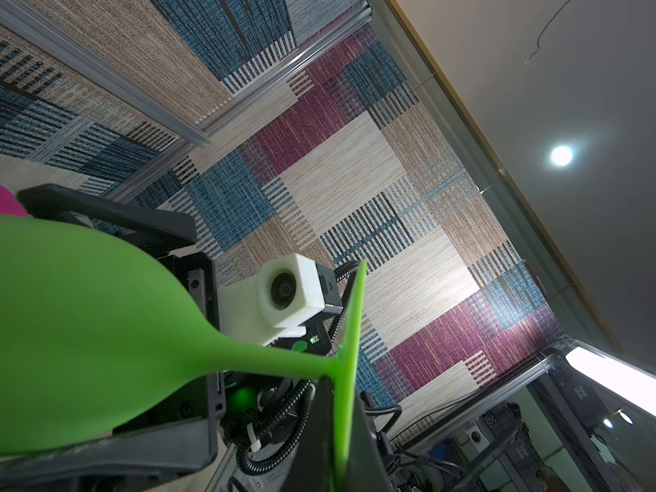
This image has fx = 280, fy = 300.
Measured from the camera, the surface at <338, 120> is 30 inches away.
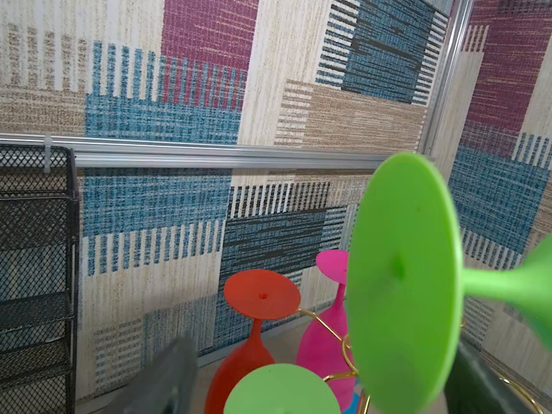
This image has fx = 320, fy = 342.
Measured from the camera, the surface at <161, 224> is 22 inches away.
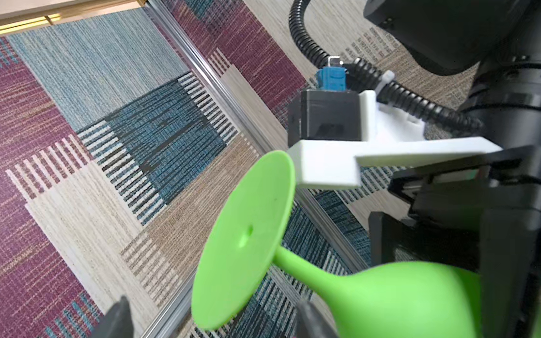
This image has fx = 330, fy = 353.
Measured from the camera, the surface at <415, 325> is 6 inches away.
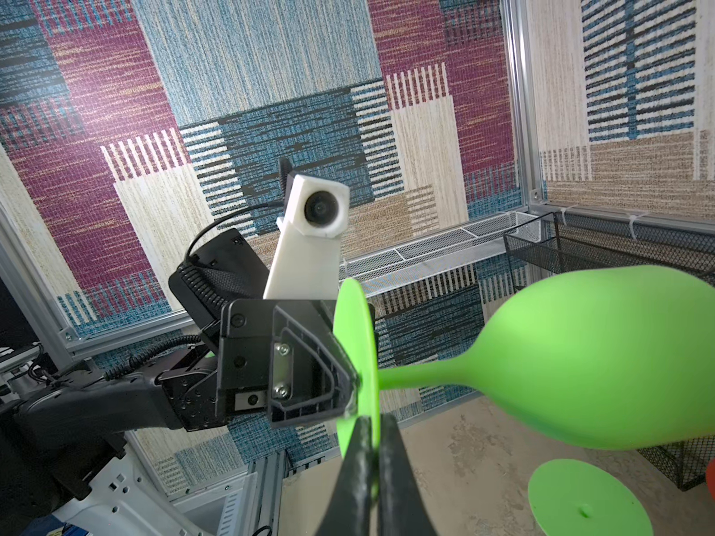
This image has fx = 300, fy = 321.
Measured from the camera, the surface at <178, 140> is 23 inches away.
